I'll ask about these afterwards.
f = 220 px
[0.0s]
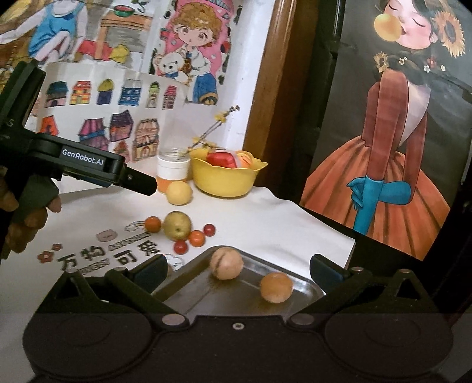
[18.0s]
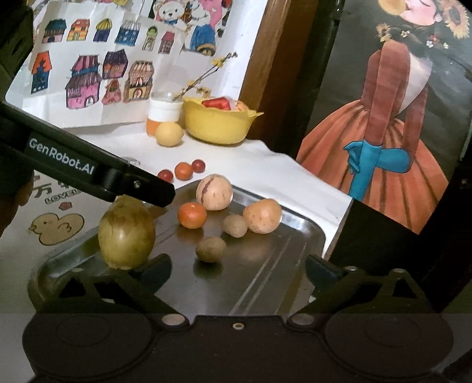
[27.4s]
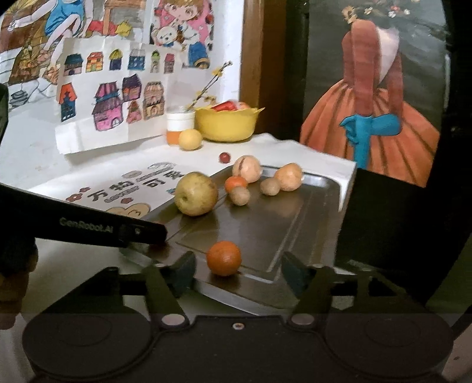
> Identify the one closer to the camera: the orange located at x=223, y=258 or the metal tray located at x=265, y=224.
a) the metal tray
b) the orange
b
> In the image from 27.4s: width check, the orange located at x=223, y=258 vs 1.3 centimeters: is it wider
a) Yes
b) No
a
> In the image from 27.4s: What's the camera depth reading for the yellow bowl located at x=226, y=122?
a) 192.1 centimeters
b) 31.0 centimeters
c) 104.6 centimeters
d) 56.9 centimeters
d
